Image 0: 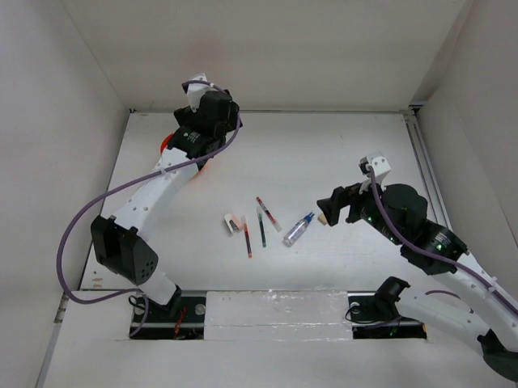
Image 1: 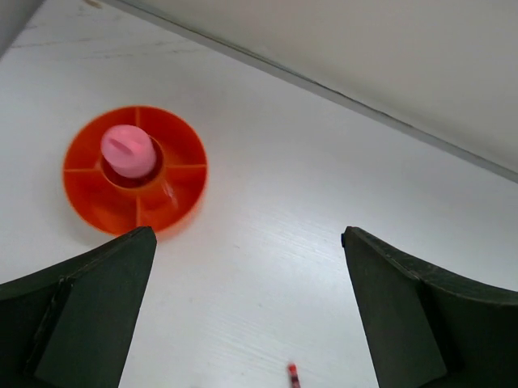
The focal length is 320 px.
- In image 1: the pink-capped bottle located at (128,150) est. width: 52 mm
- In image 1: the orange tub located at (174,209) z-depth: 368 mm
